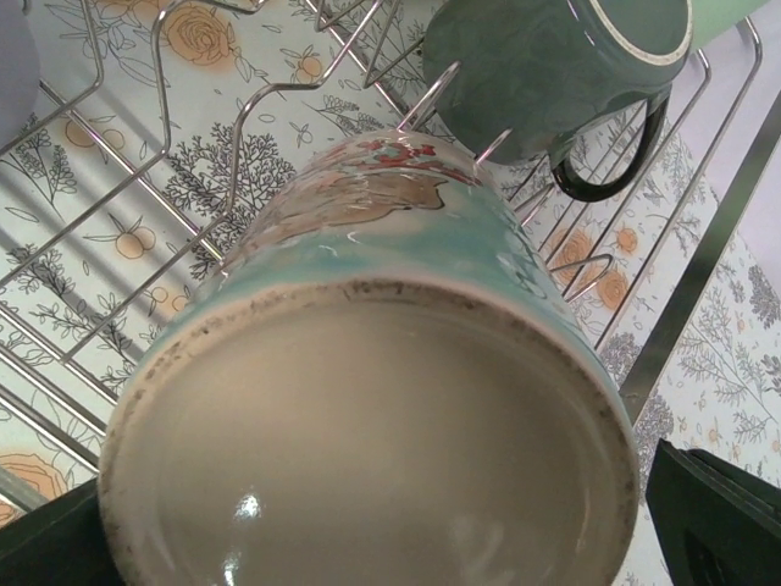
Query: Between saying the dark grey-green mug is on the photo's right and saying it is on the photo's left, which is the mistake, the second or the first? Return JSON.
Result: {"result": "the second"}
Query: If you cropped rows off the top of the photo one at a time, which of the dark grey-green mug or the cup would disappear first? Return JSON.
Result: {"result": "the dark grey-green mug"}
Query: Which of the dark grey-green mug or the cup leaves more empty space between itself and the bottom of the image? Return JSON.
Result: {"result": "the dark grey-green mug"}
Query: If both were identical tools, which would look smaller to this wrist camera, the cup or the dark grey-green mug? Return JSON.
Result: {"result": "the dark grey-green mug"}
Query: If I rotate the picture 90 degrees clockwise, is the gripper below or above the dark grey-green mug? Return JSON.
Result: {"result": "above"}
